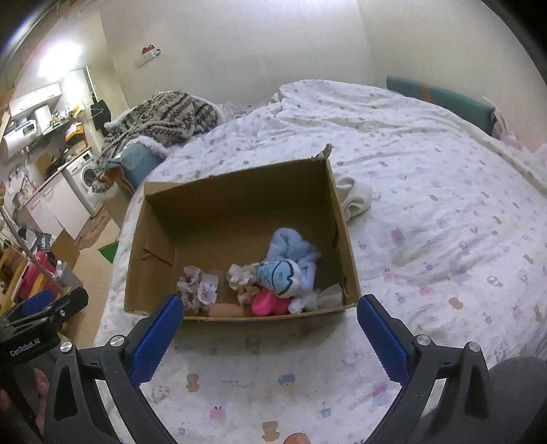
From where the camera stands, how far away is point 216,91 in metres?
1.335

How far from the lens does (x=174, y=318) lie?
96 mm

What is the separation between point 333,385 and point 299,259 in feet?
0.543

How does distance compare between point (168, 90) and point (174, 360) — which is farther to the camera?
point (168, 90)

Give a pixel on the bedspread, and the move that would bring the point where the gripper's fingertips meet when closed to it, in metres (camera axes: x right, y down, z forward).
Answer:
(427, 205), offset (0.304, -0.099, 0.197)

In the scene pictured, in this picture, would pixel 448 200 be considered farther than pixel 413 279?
Yes

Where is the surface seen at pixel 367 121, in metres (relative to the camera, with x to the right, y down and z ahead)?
(0.388, -0.471, 0.701)

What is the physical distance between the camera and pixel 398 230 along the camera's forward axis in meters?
0.313

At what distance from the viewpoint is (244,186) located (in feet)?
0.967

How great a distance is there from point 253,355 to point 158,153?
756 mm

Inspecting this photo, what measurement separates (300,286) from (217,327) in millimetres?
134

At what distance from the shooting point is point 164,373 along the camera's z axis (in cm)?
22.4

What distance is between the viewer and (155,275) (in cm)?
29.5

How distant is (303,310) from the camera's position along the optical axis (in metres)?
0.251

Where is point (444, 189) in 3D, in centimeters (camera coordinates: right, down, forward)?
(38.9, -10.7, 34.9)

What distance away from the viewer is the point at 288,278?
0.746ft

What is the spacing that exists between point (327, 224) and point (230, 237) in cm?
15.9

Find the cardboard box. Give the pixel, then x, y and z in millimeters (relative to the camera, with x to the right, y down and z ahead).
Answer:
[239,191], at (-48, -67, 305)

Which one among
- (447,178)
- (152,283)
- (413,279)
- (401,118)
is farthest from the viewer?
(401,118)
